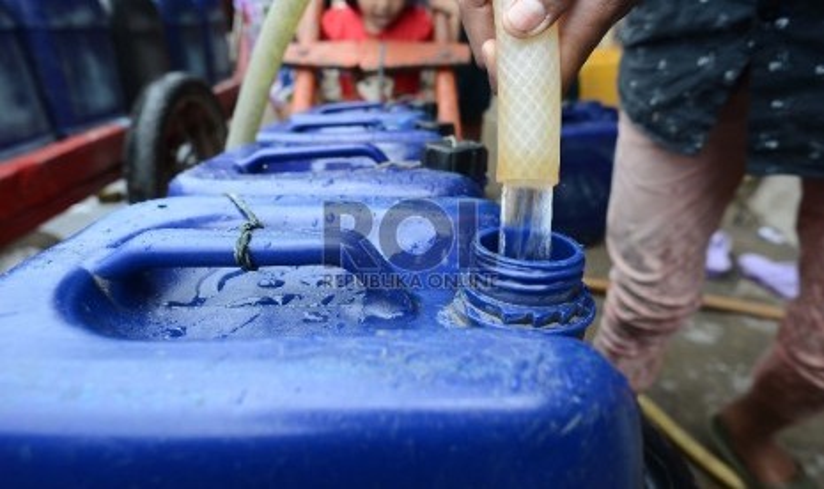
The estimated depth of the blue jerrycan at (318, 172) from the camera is 0.573 metres.
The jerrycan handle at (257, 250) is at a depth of 0.388 metres.
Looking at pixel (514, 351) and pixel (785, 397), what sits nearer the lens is pixel (514, 351).
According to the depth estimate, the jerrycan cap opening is 0.357 metres from the camera.
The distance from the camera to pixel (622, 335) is 0.739 metres.
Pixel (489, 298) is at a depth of 0.367 metres.
